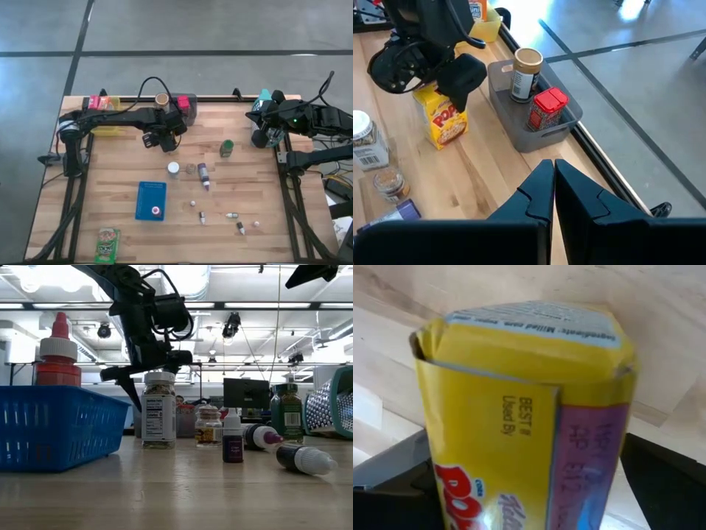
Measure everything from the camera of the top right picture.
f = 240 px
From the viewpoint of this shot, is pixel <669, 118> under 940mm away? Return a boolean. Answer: False
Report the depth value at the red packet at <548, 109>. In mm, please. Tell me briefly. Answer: The red packet at <548, 109> is at a depth of 452mm.
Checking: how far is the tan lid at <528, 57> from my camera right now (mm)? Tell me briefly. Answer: The camera is separated from the tan lid at <528, 57> by 484mm.
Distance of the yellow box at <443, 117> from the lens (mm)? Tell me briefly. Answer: Seen from the camera, the yellow box at <443, 117> lies at a depth of 400mm.
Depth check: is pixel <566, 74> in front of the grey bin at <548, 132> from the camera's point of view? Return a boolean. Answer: False
